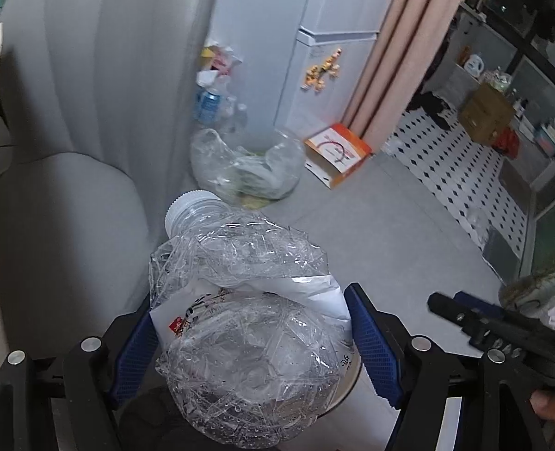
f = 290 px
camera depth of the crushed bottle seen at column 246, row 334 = 3.6 in
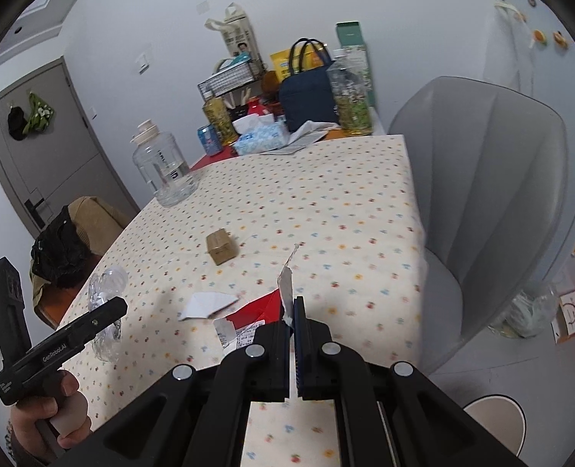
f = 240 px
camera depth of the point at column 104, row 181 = 56.2 in
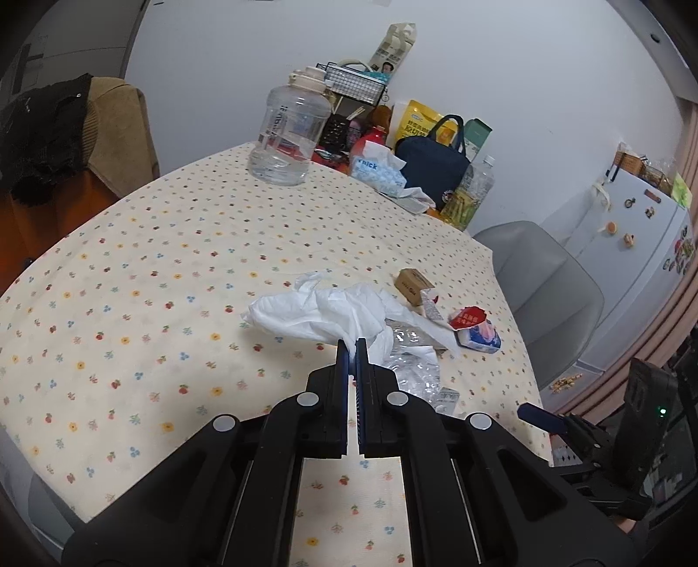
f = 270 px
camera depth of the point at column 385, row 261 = 15.5 in
